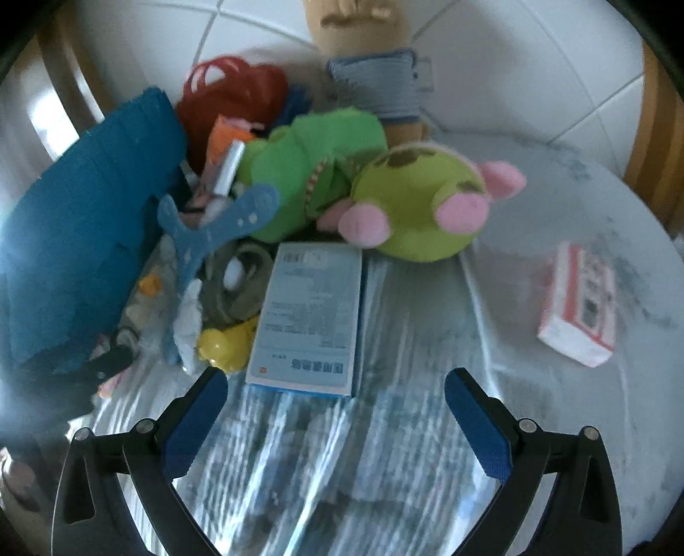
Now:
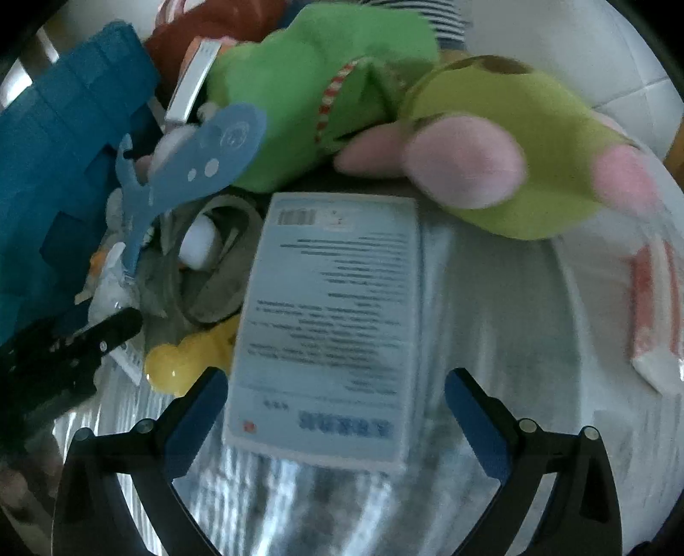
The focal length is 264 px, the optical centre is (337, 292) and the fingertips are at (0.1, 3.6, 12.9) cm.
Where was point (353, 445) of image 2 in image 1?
[322, 377]
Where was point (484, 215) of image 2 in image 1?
[388, 250]
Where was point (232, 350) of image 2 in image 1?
[254, 333]
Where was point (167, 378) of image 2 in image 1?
[212, 349]
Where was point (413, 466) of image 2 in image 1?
[359, 401]
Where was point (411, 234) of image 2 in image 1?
[358, 263]
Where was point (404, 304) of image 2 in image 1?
[351, 301]
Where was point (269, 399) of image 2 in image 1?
[275, 353]
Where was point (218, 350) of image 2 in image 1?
[246, 335]
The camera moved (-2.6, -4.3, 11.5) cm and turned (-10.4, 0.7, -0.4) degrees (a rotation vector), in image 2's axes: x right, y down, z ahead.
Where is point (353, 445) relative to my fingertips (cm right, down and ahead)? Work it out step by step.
Match in image 1: (322, 377)
Lens distortion: too large to triangulate
Estimated depth ~ 11.8 cm
Right of the camera ~ 0.8 cm
Down from the camera ~ 7.8 cm
Offset = (right, down, depth) - fingertips = (0.8, 7.8, 11.8) - (0.1, 3.6, 12.9) = (0.7, 4.2, -1.1) cm
Between the fingers? no
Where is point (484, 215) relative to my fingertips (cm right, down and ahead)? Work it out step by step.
Match in image 1: (388, 250)
Lens distortion: too large to triangulate
Estimated depth ~ 12.6 cm
Right of the camera ~ 8.2 cm
Down from the camera ~ -4.3 cm
Offset = (right, down, depth) - fingertips = (8.2, -4.3, 12.6) - (0.1, 3.6, 12.9) = (8.1, -7.9, -0.3) cm
Between the fingers? no
